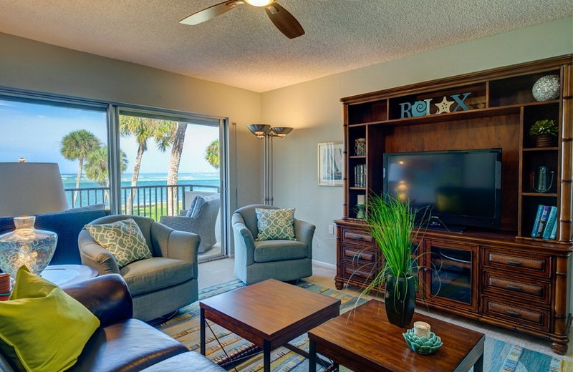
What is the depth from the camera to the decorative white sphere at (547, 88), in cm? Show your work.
Edges: (531, 89), (560, 89)
Actual size across the view ≈ 21.9 cm
Size in the image = 560 - 531 = 29 px
Focal length ≈ 330 px
Depth = focal length × actual size / size in the image = 330 × 21.9 / 29 = 249.2 cm
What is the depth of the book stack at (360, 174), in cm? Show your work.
Edges: (360, 164), (360, 187)
Actual size across the view ≈ 26.8 cm
Size in the image = 187 - 164 = 23 px
Depth = focal length × actual size / size in the image = 330 × 26.8 / 23 = 384.5 cm
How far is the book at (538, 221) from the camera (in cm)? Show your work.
Edges: (540, 204), (534, 237)
Actual size across the view ≈ 26.4 cm
Size in the image = √((540 - 534)² + (237 - 204)²) = 34 px
Depth = focal length × actual size / size in the image = 330 × 26.4 / 34 = 256.2 cm
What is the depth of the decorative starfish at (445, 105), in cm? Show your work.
Edges: (434, 103), (453, 103)
Actual size across the view ≈ 18.2 cm
Size in the image = 453 - 434 = 19 px
Depth = focal length × actual size / size in the image = 330 × 18.2 / 19 = 316.1 cm
